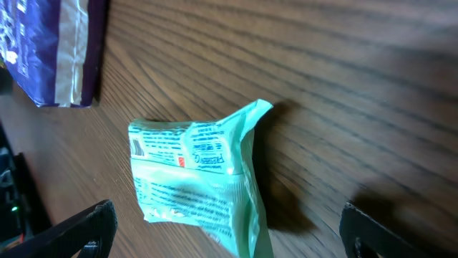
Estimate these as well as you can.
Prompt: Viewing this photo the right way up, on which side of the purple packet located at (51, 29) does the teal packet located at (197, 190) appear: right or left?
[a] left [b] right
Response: [b] right

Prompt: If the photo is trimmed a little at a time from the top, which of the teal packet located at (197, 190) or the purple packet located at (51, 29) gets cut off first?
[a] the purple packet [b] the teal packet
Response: [a] the purple packet

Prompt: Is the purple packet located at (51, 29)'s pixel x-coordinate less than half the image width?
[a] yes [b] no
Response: [a] yes

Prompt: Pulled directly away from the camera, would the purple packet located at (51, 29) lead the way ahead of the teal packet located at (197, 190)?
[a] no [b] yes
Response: [b] yes

